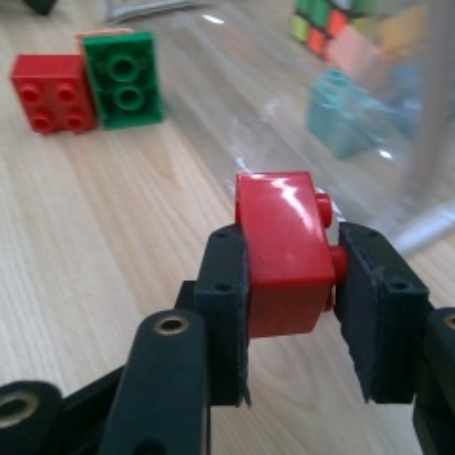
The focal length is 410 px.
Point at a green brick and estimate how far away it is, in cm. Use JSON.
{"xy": [124, 78], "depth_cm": 19.7}
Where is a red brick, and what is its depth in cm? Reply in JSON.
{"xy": [52, 91], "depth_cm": 19.3}
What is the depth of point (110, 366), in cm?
14.3
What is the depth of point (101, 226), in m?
0.178
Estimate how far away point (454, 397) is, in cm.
5.9
